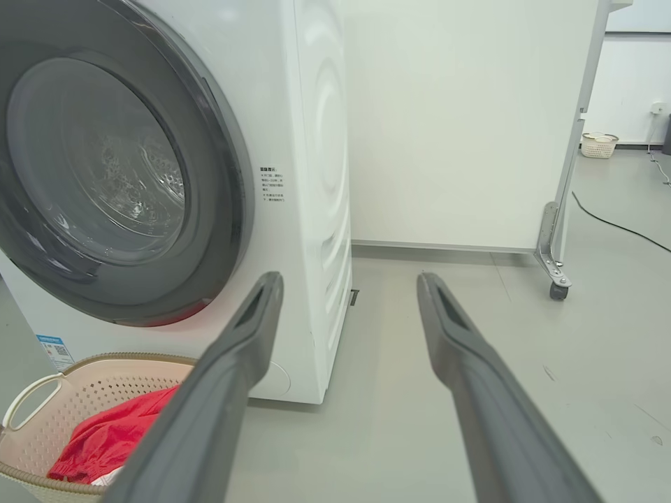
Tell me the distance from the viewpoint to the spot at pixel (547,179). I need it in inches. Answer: 35.8
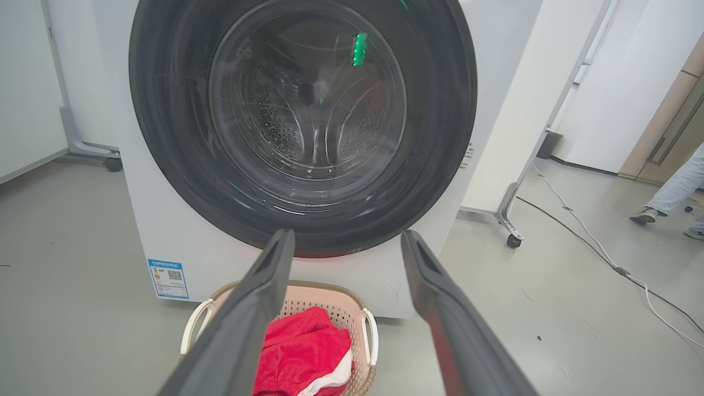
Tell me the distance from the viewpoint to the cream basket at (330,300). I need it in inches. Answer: 19.3
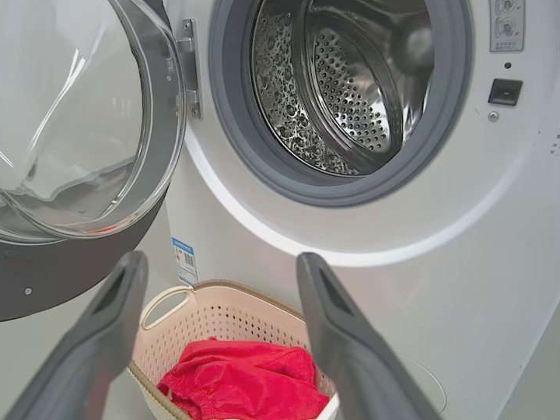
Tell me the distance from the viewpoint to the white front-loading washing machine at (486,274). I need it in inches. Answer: 16.3
